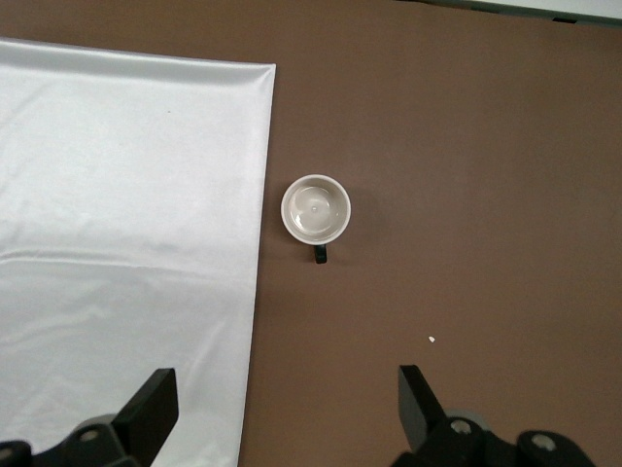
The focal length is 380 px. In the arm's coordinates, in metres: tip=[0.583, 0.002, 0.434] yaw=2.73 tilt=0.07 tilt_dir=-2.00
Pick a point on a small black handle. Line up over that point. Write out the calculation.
Small black handle: pixel (318, 248)
Going straight down, the gripper lands at: (303, 258)
Offset right in the picture ~ 0.022 m
Offset up in the picture ~ 0.019 m
Picture right, in the arm's axes = (cos(yaw), sin(yaw)) = (cos(2.73), sin(2.73)) = (-0.916, 0.400)
Picture up, in the arm's axes = (-sin(yaw), cos(yaw)) = (-0.400, -0.916)
Move = offset right * picture right + offset up * picture up = 0.022 * (-0.916, 0.400) + 0.019 * (-0.400, -0.916) = (-0.028, -0.009) m
New position = tip + move = (0.583, 0.002) + (-0.028, -0.009) = (0.555, -0.007) m
Distance to move = sqrt((-0.028)**2 + (-0.009)**2) = 0.029 m
Lined up before moving (within 0.02 m)? 0.029 >= 0.02, so no
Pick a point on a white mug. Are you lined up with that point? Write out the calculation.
White mug: pixel (316, 208)
Going straight down, the gripper lands at: (303, 258)
Offset right in the picture ~ 0.021 m
Offset up in the picture ~ 0.080 m
Picture right, in the arm's axes = (cos(yaw), sin(yaw)) = (cos(2.73), sin(2.73)) = (-0.916, 0.400)
Picture up, in the arm's axes = (-sin(yaw), cos(yaw)) = (-0.400, -0.916)
Move = offset right * picture right + offset up * picture up = 0.021 * (-0.916, 0.400) + 0.080 * (-0.400, -0.916) = (-0.051, -0.065) m
New position = tip + move = (0.583, 0.002) + (-0.051, -0.065) = (0.532, -0.063) m
Distance to move = sqrt((-0.051)**2 + (-0.065)**2) = 0.083 m
Lined up (within 0.02 m)? 0.083 >= 0.02, so no
